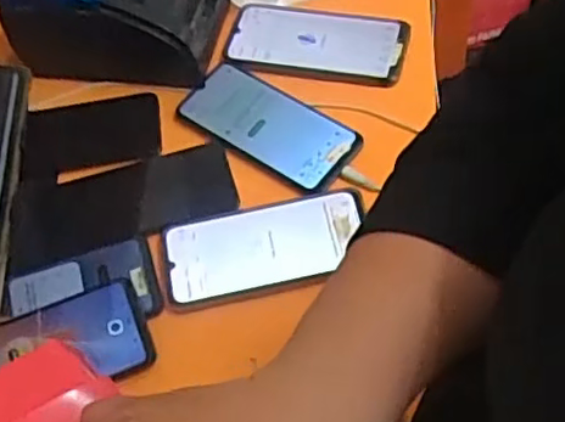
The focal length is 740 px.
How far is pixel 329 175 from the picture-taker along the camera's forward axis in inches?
25.15

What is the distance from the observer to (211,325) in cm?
57.1

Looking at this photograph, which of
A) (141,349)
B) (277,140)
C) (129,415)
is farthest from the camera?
(277,140)

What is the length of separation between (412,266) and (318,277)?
284 millimetres

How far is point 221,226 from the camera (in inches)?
24.31

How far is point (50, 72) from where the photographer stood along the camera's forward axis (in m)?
0.73

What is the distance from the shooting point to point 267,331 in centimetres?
56.5

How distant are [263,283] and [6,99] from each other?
25.5 cm

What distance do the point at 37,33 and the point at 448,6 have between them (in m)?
0.99

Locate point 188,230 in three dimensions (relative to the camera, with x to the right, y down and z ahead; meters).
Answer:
(-0.077, 0.017, 0.615)

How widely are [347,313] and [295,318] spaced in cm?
28.2

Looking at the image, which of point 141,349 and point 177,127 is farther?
point 177,127

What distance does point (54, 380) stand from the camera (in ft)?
1.15

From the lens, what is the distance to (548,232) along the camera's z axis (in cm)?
39.7

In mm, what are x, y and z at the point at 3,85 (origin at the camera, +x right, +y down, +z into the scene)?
(-226, -100, 626)

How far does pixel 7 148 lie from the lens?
590mm

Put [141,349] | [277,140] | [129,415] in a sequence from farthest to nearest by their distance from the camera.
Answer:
[277,140] > [141,349] > [129,415]

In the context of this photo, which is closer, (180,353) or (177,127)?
(180,353)

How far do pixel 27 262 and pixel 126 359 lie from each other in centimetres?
15.2

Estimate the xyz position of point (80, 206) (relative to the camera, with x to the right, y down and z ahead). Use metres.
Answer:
(-0.176, -0.003, 0.660)

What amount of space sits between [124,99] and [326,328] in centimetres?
47.7

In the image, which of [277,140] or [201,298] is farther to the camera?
[277,140]

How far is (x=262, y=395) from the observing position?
0.27 meters
